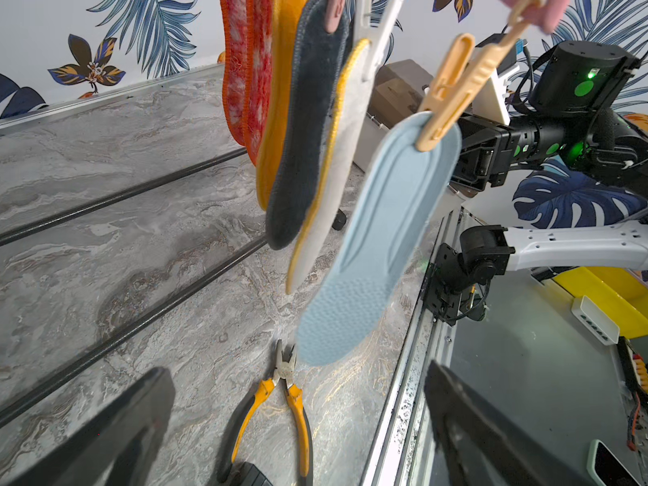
Prompt: Of the surface at (488, 267) and the surface at (623, 204), which one is farther from the camera?
Options: the surface at (623, 204) | the surface at (488, 267)
Response: the surface at (623, 204)

Prompt: Of the surface at (493, 315) and the surface at (459, 225), which one is farther from the camera?
Options: the surface at (459, 225) | the surface at (493, 315)
Response: the surface at (459, 225)

Prompt: Of the surface at (15, 80) and the surface at (59, 292), which one is farther from the camera?
Options: the surface at (15, 80) | the surface at (59, 292)
Response: the surface at (15, 80)

Prompt: depth from camera for the surface at (333, 423)
Options: 22 cm | 39 cm
Response: 39 cm

